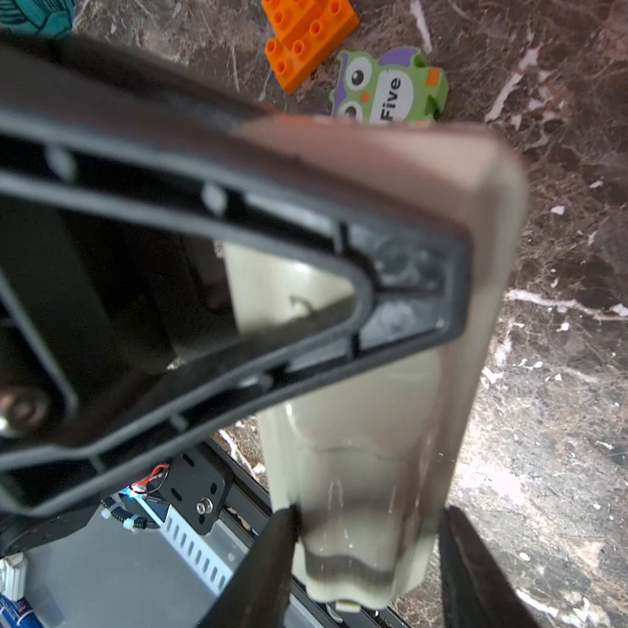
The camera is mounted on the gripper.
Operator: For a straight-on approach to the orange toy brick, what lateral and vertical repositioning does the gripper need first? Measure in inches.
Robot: Shift it 1.2 inches to the left and 5.8 inches up.
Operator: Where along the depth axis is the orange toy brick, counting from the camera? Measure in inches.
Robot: Depth: 8.8 inches.
